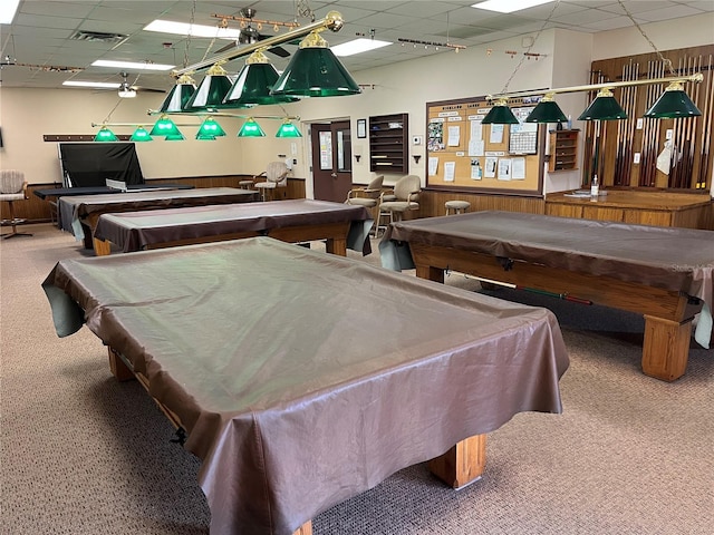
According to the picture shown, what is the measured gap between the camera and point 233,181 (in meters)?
12.6

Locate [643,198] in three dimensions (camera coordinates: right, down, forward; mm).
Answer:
(3143, -754, 5898)

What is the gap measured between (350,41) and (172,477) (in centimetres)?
570

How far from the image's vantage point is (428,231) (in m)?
4.25

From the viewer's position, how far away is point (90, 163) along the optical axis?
10789 mm

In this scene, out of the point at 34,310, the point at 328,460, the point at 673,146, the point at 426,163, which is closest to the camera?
the point at 328,460

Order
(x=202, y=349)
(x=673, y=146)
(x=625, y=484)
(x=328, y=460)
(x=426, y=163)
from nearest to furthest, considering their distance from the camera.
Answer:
1. (x=328, y=460)
2. (x=202, y=349)
3. (x=625, y=484)
4. (x=673, y=146)
5. (x=426, y=163)

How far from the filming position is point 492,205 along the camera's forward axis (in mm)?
7168

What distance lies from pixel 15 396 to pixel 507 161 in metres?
5.80

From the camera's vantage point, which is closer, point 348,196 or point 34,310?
point 34,310

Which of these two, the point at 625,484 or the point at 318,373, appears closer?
the point at 318,373

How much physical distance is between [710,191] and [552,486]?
4789 millimetres

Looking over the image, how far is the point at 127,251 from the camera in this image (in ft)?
14.5

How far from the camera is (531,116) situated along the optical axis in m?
4.25

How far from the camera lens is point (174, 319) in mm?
2127

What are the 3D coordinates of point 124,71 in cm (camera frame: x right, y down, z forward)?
(-369, -311, 852)

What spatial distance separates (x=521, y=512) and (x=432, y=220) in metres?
2.99

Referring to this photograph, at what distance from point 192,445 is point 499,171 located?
632 cm

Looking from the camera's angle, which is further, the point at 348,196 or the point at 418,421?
the point at 348,196

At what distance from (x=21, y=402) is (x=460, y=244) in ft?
9.82

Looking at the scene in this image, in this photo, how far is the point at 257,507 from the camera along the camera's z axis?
1.35 metres

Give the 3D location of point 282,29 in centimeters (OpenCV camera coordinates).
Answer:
(-81, -261, 588)

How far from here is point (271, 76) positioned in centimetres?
292
